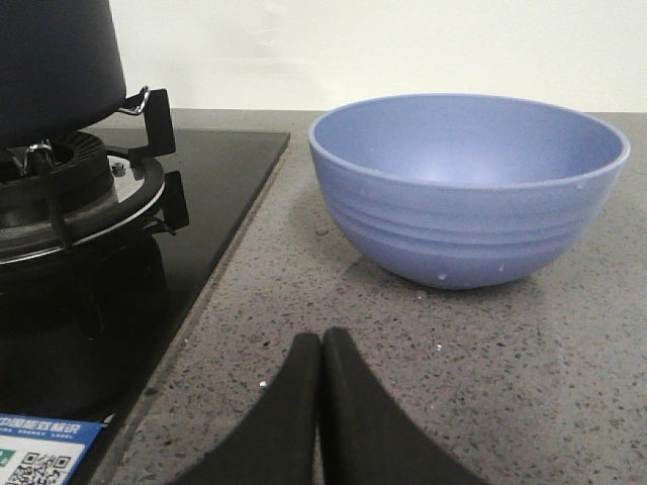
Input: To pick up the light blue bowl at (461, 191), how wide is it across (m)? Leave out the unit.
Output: 0.121
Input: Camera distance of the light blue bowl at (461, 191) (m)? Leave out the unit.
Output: 0.182
